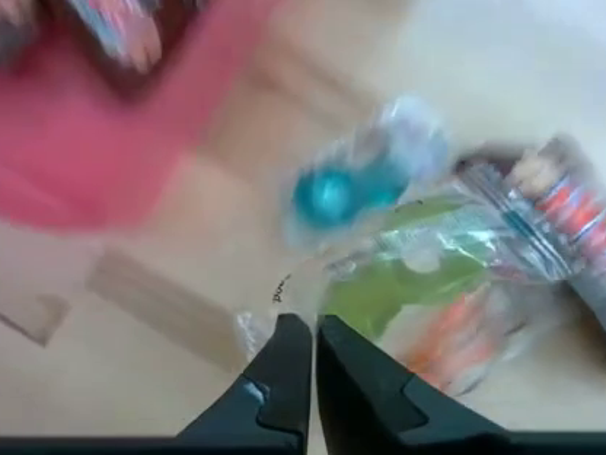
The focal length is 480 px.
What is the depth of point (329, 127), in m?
0.185
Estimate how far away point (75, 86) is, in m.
0.182
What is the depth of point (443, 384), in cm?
17.8
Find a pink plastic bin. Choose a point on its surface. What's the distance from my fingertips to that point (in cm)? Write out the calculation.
Where the fingertips would meet: pixel (321, 342), depth ~ 10.9 cm
Pink plastic bin: pixel (56, 155), depth ~ 17.9 cm
Ahead = object depth - fingertip depth = 17.9 - 10.9 = 7.0 cm
Right of the fingertips ~ -9.4 cm
Down from the fingertips ~ -5.9 cm
Straight-line distance = sqrt(ahead**2 + right**2 + down**2) = sqrt(7.0**2 + (-9.4)**2 + (-5.9)**2) = 13.1 cm
